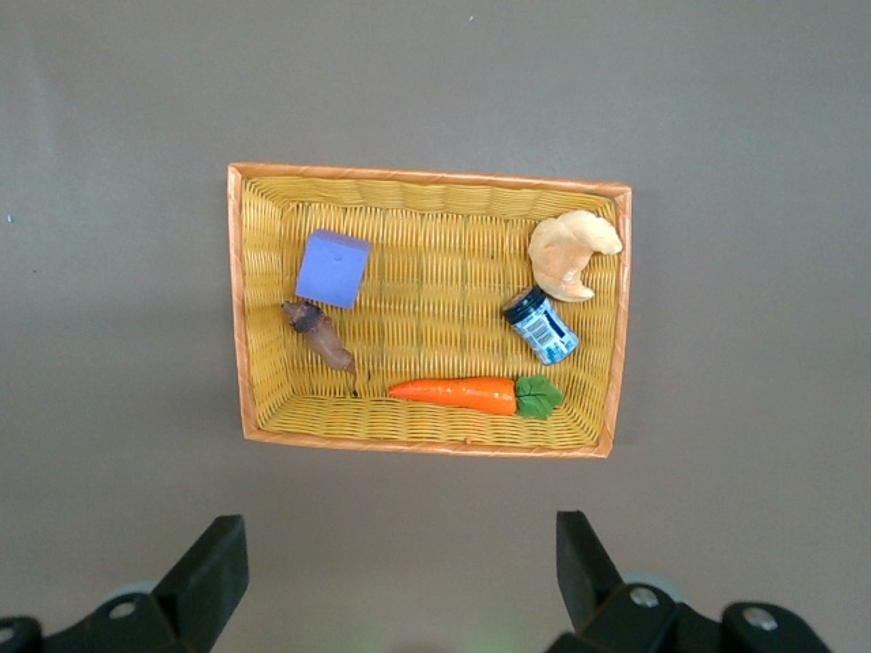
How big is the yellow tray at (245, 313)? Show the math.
Actual size ≈ 39.7 cm
Edge pixels: (232, 302), (627, 323)
Size in the image = √((627 − 232)² + (323 − 302)²) = 396 px
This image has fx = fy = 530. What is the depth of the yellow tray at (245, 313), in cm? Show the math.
Depth = focal length × actual size / size in the image = 530 × 39.7 / 396 = 53.1 cm
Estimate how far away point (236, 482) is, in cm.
62.9
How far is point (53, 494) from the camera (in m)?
0.63
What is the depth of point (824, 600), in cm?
66.1
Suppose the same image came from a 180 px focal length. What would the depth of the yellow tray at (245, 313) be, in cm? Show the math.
Depth = focal length × actual size / size in the image = 180 × 39.7 / 396 = 18.0 cm
